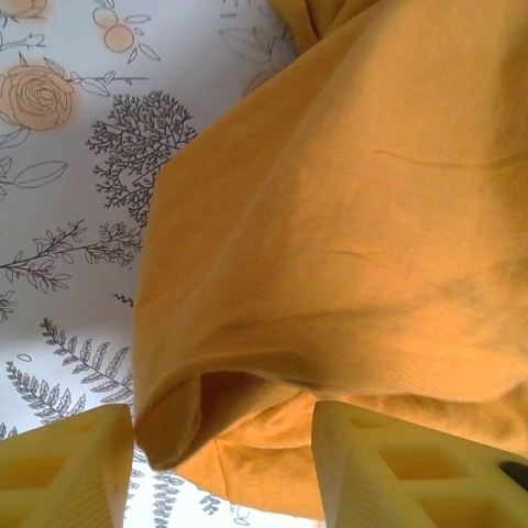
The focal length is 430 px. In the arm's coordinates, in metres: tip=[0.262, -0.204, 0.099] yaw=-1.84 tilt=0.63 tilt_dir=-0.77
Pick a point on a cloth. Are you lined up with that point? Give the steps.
Cloth: at (354, 239)
Where the gripper would land, going straight down: (210, 412)
Error right in the picture ≈ 0.033 m
Error up in the picture ≈ 0.040 m
Picture right, in the arm's axes = (cos(yaw), sin(yaw)) = (cos(-1.84), sin(-1.84)) = (-0.266, -0.964)
Picture up, in the arm's axes = (-sin(yaw), cos(yaw)) = (0.964, -0.266)
Move = error right × picture right + error up × picture up = 0.033 × (-0.266, -0.964) + 0.040 × (0.964, -0.266) = (0.030, -0.042) m
Target = tip + move = (0.262, -0.204) + (0.030, -0.042) = (0.292, -0.246) m
Length of the move = √(0.030² + (-0.042)²) = 0.052 m
Lined up (within 0.02 m)? 0.052 ≥ 0.02, so no
